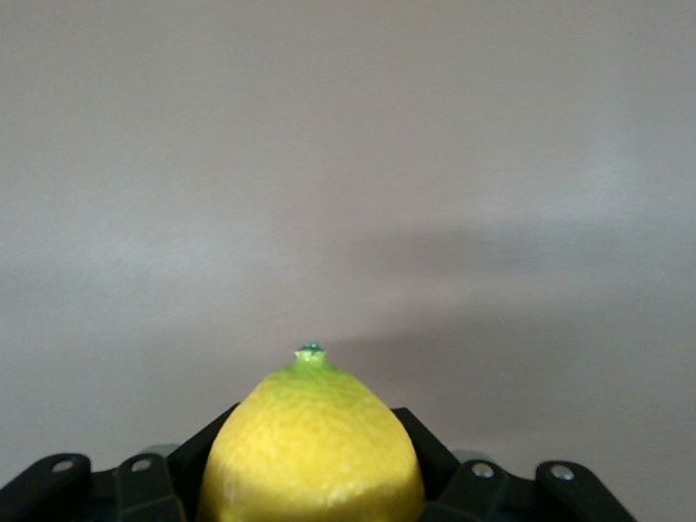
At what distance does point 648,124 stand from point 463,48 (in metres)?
0.132

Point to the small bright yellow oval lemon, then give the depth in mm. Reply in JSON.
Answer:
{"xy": [310, 458], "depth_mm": 102}

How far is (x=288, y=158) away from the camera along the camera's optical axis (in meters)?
0.277

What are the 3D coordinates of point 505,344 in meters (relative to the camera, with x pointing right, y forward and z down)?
(0.103, 0.281, 0.055)

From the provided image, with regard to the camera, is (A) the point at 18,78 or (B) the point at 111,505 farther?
(A) the point at 18,78

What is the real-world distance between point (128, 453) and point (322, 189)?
0.214 m

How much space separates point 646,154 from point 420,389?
0.213 metres

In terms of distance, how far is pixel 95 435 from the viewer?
0.278m

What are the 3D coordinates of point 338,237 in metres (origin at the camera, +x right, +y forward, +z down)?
(-0.006, 0.278, -0.015)

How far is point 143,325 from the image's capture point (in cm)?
27.7

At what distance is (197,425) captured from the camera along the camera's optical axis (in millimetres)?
279

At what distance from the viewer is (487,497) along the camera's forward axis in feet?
0.330

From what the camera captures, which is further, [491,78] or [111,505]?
[491,78]

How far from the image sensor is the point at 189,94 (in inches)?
10.84

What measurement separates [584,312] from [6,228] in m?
0.379

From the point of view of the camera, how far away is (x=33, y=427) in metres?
0.277

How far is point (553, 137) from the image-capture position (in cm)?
27.9
